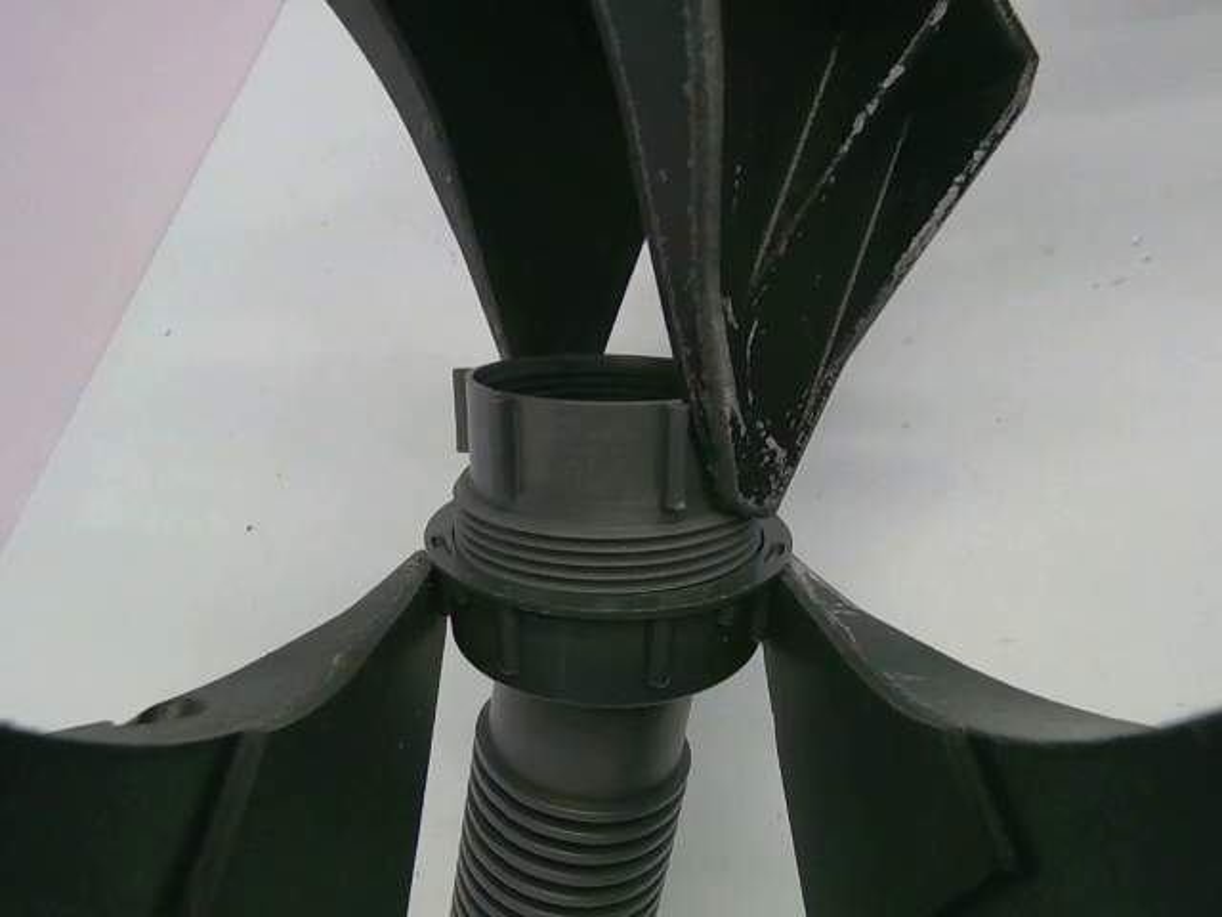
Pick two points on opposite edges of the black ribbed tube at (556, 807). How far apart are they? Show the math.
Actual span ≈ 4.1 cm
Opposite edges: (469, 800), (676, 817)
Apparent span = √((676 − 469)² + (817 − 800)²) = 208 px
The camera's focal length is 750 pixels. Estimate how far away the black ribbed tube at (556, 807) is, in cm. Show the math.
Distance = focal length × actual span ÷ apparent span = 750 × 4.1 ÷ 208 = 14.8 cm
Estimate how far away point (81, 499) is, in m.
0.470
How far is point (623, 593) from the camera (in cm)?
11.5
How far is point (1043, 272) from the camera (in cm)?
29.0
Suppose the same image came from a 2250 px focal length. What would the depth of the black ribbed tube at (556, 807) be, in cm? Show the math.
Distance = focal length × actual span ÷ apparent span = 2250 × 4.1 ÷ 208 = 44.4 cm
